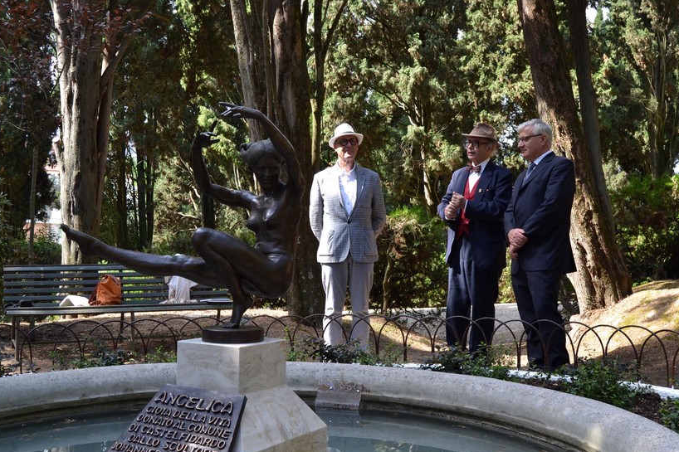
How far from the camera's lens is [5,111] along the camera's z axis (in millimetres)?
13833

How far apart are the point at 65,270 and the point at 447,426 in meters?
5.90

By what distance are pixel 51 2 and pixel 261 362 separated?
10014mm

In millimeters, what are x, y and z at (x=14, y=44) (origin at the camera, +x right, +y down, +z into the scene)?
(-4526, -2531, 10266)

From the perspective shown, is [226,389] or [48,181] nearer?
[226,389]

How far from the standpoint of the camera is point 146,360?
226 inches

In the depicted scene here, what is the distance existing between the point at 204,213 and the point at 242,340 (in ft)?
57.4

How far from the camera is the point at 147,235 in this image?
98.2 feet

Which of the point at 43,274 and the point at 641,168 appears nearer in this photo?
the point at 43,274

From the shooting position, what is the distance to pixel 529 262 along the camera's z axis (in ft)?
17.4

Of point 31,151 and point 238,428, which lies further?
point 31,151

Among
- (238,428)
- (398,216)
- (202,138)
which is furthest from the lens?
(398,216)

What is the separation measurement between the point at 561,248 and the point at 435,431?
183 cm

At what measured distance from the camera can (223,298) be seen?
9.30 m

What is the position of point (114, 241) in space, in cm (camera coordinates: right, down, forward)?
(-628, 44, 2033)

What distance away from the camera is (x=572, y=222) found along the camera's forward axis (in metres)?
8.60

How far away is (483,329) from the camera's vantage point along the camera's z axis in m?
5.74

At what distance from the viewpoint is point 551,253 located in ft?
17.1

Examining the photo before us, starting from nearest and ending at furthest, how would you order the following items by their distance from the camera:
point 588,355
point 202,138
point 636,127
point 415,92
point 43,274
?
point 202,138 < point 588,355 < point 43,274 < point 415,92 < point 636,127

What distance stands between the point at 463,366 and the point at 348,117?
17244mm

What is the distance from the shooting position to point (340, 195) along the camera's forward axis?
6.23 metres

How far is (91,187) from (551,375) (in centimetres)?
897

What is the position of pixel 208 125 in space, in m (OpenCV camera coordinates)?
(-3.91, -3.00, 21.79)
